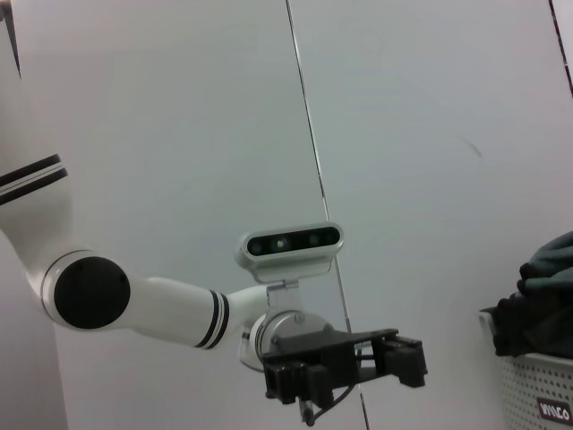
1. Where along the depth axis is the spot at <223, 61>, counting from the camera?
Somewhere near 750 mm.
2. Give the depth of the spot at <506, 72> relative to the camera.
Estimated at 780 mm.
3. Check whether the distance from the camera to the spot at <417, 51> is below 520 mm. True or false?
false
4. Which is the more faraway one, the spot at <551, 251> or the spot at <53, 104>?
The spot at <53, 104> sits farther back.
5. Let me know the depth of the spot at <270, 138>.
The depth is 748 mm.
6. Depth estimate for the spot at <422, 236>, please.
Its depth is about 760 mm.
